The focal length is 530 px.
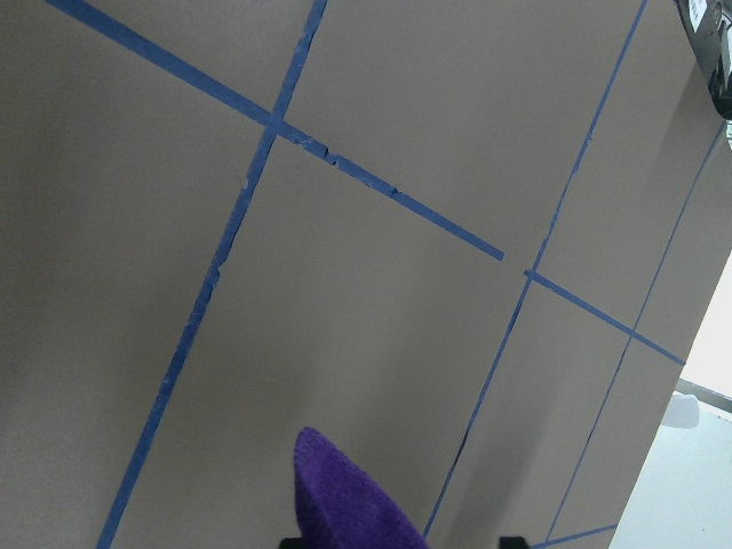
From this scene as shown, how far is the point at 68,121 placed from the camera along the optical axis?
274 mm

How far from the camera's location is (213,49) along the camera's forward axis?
0.31 meters

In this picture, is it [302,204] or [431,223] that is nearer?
[302,204]

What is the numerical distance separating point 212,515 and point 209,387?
11.2 centimetres

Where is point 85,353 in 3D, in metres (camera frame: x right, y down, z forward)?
(-0.166, 0.045, 0.313)

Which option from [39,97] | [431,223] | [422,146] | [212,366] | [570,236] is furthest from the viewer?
[570,236]

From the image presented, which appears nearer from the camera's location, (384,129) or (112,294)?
(112,294)

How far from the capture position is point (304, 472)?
29.2 cm

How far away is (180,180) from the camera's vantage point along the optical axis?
0.32 metres

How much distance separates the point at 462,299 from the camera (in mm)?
555

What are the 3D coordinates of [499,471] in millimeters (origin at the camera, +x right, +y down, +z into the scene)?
(181, 266, 728)

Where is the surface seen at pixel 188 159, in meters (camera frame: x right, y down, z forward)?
(-0.108, -0.071, 0.322)

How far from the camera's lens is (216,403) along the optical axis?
384 millimetres

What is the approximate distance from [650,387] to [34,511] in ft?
3.62

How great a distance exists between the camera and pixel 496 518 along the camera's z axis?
764 millimetres

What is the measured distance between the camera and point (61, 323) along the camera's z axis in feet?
0.98

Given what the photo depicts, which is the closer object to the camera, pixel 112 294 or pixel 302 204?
pixel 112 294

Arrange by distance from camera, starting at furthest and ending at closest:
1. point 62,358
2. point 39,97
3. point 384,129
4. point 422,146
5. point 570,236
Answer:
1. point 570,236
2. point 422,146
3. point 384,129
4. point 62,358
5. point 39,97

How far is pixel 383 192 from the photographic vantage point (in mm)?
438

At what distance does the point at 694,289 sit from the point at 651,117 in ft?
1.75

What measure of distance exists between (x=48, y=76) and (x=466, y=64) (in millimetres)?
324

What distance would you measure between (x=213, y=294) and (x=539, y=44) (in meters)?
0.40

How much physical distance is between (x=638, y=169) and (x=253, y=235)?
0.62m
